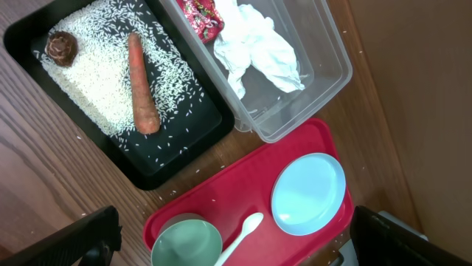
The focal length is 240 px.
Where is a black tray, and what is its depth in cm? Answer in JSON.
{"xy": [210, 124], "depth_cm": 41.5}
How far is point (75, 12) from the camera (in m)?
0.32
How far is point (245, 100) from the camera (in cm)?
42.3
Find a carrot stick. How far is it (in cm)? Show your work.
Pixel: (146, 119)
Opposite edges: (128, 43), (150, 133)
Span in pixels = √((150 − 128)² + (133 − 43)²) = 93 px
Physical span ≈ 13.1 cm
Depth = focal length × physical span ÷ span in pixels = 240 × 13.1 ÷ 93 = 33.8 cm
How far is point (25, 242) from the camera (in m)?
0.36
